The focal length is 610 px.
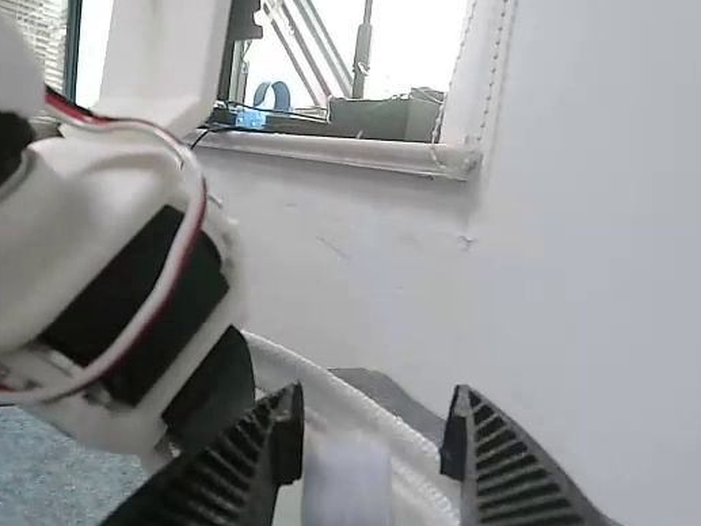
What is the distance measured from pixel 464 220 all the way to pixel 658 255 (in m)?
0.18

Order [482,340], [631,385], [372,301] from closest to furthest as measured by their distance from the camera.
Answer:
[631,385] → [482,340] → [372,301]

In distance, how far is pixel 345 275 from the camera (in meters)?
0.69

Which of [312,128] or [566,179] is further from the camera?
[312,128]

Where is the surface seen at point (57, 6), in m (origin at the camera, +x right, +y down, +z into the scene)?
(-0.845, -0.741, 1.807)

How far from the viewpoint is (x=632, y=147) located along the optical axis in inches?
16.92

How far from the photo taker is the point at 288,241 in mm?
787

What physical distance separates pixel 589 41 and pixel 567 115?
54 mm

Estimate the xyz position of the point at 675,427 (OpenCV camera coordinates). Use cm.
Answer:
(21.7, 11.0, 40.2)

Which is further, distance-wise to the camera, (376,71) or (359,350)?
(376,71)

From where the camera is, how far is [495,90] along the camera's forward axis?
1.725 feet

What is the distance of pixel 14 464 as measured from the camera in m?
0.41

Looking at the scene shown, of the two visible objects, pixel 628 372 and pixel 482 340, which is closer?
pixel 628 372

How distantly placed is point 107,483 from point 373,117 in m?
0.43

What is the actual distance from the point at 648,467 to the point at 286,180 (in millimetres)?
532

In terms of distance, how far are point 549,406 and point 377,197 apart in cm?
28.1

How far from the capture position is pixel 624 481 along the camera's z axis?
429 millimetres

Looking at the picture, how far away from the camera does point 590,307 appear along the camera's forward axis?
17.85 inches

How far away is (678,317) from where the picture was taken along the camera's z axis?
402mm

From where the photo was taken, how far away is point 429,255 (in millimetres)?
588

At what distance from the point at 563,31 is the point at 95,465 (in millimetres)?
468

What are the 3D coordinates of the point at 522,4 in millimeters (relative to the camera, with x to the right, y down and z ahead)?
(141, -211, 505)

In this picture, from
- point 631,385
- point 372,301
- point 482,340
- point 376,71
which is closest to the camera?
point 631,385
